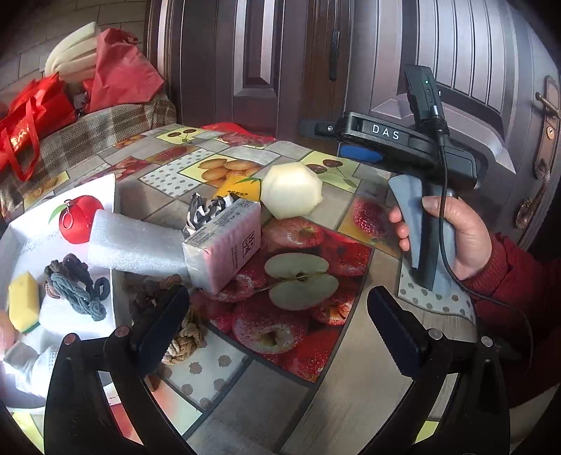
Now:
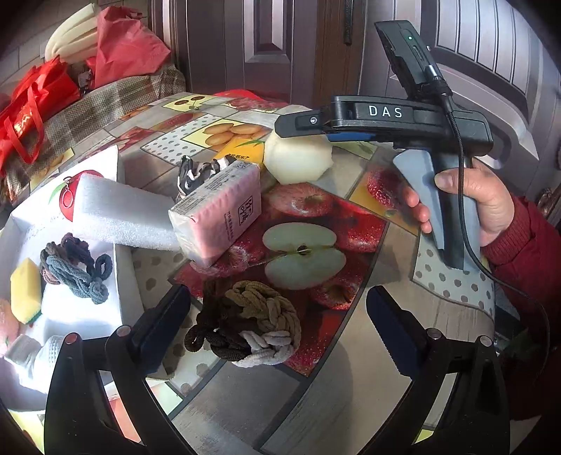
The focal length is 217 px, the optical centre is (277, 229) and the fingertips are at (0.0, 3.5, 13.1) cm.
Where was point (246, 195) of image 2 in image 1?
[249, 230]
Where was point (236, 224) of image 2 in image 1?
[241, 256]
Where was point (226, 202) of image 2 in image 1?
[233, 237]
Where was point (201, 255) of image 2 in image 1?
[210, 283]
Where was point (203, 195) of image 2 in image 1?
[213, 230]
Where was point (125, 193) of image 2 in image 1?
[135, 226]
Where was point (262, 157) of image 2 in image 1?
[259, 194]
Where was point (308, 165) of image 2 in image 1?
[301, 200]
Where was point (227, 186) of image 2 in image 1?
[234, 222]
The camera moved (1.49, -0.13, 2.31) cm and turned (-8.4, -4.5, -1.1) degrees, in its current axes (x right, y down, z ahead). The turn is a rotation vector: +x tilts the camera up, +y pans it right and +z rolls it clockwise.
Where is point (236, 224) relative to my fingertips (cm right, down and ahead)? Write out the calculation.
In image 1: (241, 256)
Lens distortion: small
Corrected for the turn = (241, 256) rotated by (8.4, 4.5, 1.1) degrees = (258, 223)
Shift in x = 258 - 236 = 22 px
Pixels from centre = 258 - 277 = -19 px
Depth = (focal length * move right - pixels from centre * move ahead) / shift = (217 * 1.49 - (-19) * 2.31) / 22 = (323.33 - (-43.89)) / 22 = 367.22 / 22 = 16.7 cm
Right of the camera = (x - centre x) * depth / focal length = (236 - 277) * 16.7 / 217 = -3.2 cm
Down from the camera = (y - centre y) * depth / focal length = (224 - 229) * 16.7 / 217 = -0.4 cm
From the fingertips = (right, down, depth) - fingertips = (-3.2, -0.4, 16.7) - (0.0, 3.5, 13.1) = (-3.2, -3.9, 3.6) cm
Between the fingers? no
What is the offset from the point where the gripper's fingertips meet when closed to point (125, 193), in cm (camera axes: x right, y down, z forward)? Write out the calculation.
In image 1: (135, 226)
Lens distortion: too large to triangulate
Depth by eye ~ 14.8 cm
Right of the camera ~ -12.8 cm
Down from the camera ~ -3.1 cm
From the fingertips = (right, down, depth) - fingertips = (-12.8, -3.1, 14.8) - (0.0, 3.5, 13.1) = (-12.8, -6.6, 1.7) cm
Between the fingers? no
